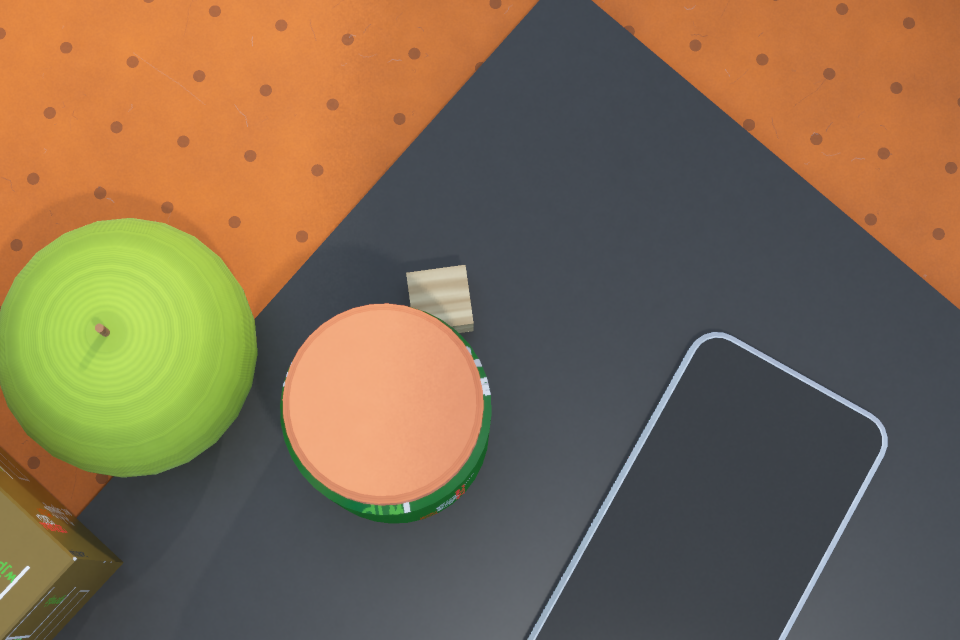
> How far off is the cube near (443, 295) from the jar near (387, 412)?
9.3 centimetres
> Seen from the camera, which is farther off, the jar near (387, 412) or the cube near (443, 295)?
the cube
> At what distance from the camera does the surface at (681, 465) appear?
64.2 centimetres
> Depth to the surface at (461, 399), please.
55.3 centimetres
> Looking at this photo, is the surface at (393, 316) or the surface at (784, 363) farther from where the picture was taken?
the surface at (784, 363)
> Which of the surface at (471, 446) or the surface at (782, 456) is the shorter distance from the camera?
the surface at (471, 446)
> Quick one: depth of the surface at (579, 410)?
65.2 centimetres
